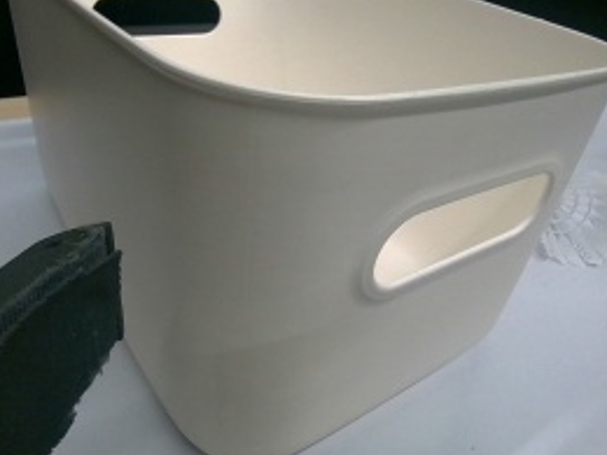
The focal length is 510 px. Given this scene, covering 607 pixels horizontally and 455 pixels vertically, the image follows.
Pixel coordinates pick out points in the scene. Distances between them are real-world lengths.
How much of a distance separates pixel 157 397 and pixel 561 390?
0.187 meters

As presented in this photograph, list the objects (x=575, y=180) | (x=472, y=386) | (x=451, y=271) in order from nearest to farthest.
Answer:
(x=451, y=271) → (x=472, y=386) → (x=575, y=180)

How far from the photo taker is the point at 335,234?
0.425 feet

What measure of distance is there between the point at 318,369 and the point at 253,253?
5.9 centimetres

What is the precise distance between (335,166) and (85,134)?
10.7cm

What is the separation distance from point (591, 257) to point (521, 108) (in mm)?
246

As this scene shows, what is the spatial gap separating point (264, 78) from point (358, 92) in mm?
88

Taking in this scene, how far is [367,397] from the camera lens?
0.684 ft

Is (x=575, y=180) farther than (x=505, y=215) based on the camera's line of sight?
Yes

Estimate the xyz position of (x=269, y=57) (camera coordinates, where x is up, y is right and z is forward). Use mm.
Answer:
(124, -24, 366)

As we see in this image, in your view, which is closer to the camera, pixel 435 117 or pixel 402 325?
pixel 435 117

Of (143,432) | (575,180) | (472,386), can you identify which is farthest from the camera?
(575,180)

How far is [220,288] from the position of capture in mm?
135

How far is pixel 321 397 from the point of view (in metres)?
0.181

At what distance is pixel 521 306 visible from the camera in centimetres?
29.0

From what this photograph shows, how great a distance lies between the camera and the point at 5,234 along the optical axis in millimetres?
293

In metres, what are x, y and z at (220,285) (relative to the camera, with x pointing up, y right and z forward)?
(-0.015, -0.022, 0.135)

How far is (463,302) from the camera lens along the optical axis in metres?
0.205

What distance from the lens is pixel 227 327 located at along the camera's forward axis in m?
0.143

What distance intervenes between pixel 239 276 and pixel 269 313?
0.016 metres

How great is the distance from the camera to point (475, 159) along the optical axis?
14.4 centimetres

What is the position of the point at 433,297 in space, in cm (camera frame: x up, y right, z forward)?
(-2.5, 4.7, 18.4)

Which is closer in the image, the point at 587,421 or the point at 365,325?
the point at 365,325
